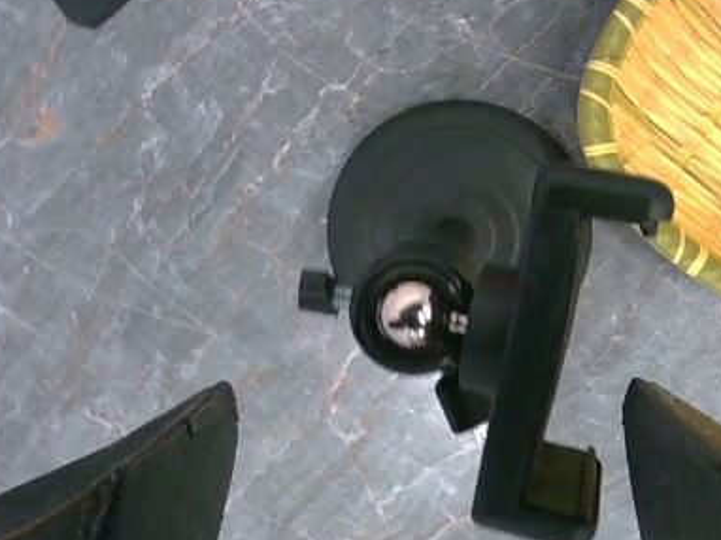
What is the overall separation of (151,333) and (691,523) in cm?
29.2

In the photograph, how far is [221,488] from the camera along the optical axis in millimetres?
139

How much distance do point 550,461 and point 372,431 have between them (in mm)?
200

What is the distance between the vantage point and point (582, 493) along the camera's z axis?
0.14 m

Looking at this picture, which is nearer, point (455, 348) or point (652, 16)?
point (455, 348)

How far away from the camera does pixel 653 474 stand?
0.12 m

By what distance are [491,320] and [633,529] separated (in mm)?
234

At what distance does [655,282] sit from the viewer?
1.012ft

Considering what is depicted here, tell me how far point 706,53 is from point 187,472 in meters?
0.26

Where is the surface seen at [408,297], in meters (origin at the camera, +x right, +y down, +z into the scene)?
(0.010, 0.006, 0.154)

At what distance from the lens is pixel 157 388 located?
14.12 inches

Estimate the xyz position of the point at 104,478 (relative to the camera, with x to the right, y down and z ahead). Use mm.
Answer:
(-33, 27, 98)

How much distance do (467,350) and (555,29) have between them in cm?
20.3

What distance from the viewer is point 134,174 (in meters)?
0.35

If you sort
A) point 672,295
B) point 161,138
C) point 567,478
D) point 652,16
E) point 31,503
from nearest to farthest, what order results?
point 31,503 < point 567,478 < point 652,16 < point 672,295 < point 161,138

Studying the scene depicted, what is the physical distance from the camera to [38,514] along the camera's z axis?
8.6cm

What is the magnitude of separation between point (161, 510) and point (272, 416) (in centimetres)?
24.3

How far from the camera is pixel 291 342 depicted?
34.3 cm

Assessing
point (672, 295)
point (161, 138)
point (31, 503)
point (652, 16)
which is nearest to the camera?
point (31, 503)

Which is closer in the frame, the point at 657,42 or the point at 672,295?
the point at 657,42

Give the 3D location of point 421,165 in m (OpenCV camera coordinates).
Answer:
(0.026, -0.043, 0.306)

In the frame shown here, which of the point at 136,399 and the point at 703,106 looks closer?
the point at 703,106

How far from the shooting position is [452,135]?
302mm
